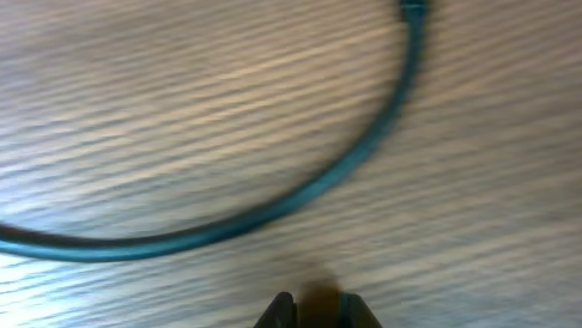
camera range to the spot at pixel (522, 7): 117 mm
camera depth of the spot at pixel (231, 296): 101 mm
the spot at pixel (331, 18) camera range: 118 mm
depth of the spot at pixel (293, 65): 115 mm
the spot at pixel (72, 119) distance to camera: 113 mm
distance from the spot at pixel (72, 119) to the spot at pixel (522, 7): 139 mm
